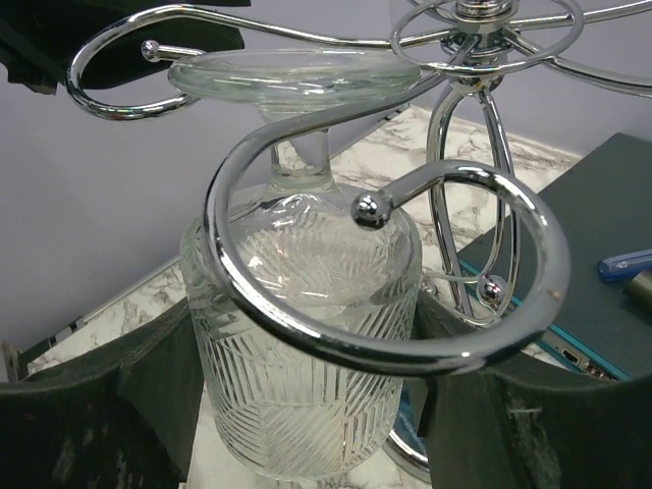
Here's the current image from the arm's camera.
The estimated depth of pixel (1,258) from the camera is 48 centimetres.
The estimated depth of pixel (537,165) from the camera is 55 centimetres.
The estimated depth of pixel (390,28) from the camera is 68 centimetres.
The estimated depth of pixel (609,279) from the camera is 35 centimetres.
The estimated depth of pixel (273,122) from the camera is 9 centimetres.
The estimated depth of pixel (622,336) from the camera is 33 centimetres.
